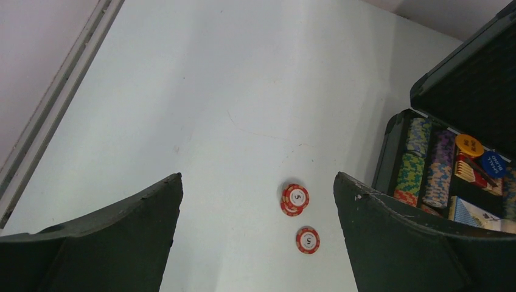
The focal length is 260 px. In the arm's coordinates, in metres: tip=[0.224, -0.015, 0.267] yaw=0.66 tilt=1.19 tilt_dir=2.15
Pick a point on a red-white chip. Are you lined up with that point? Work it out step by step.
Red-white chip: at (306, 236)
Where the gripper would land if lowered straight down: (220, 212)
Offset right in the picture ≈ 0.138 m
Offset up in the picture ≈ -0.036 m
Picture right, in the arm's axes = (cos(yaw), sin(yaw)) = (cos(0.66), sin(0.66)) = (0.790, 0.613)
Picture up, in the arm's axes = (-sin(yaw), cos(yaw)) = (-0.613, 0.790)
Move = offset right × picture right + offset up × picture up = 0.138 × (0.790, 0.613) + (-0.036) × (-0.613, 0.790) = (0.131, 0.056) m
New position = tip + move = (0.224, -0.015) + (0.131, 0.056) = (0.355, 0.041) m
Distance to move = √(0.131² + 0.056²) = 0.142 m
Lined up (within 0.02 m)? 0.142 ≥ 0.02, so no
